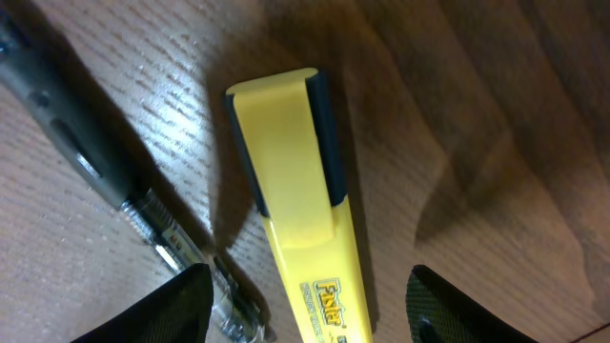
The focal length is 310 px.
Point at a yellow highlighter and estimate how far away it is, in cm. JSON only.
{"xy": [278, 104], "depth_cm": 6.5}
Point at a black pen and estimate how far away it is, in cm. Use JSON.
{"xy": [88, 146], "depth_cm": 7.4}
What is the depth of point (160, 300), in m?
0.07
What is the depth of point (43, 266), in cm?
10.6
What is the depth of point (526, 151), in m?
0.09
